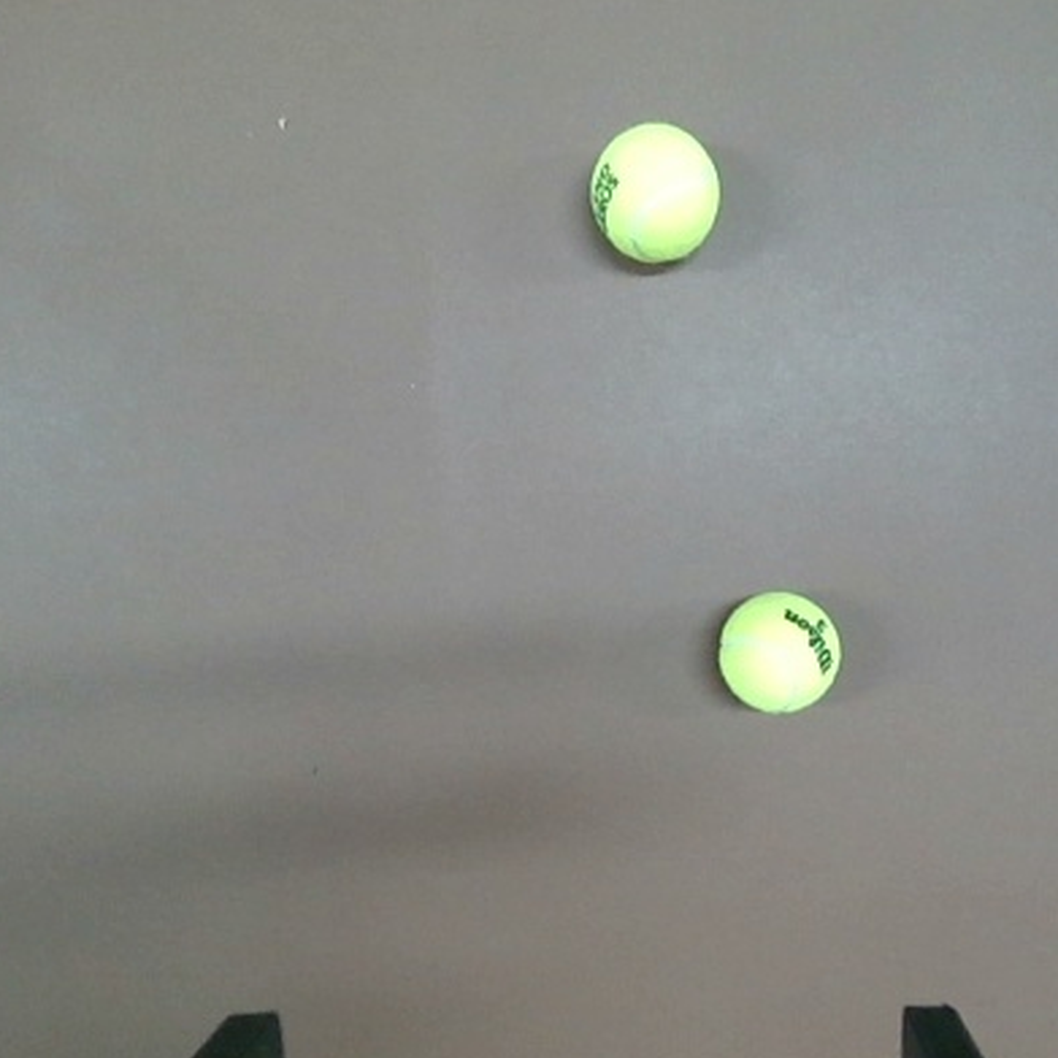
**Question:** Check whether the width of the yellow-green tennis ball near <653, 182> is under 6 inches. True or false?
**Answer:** True

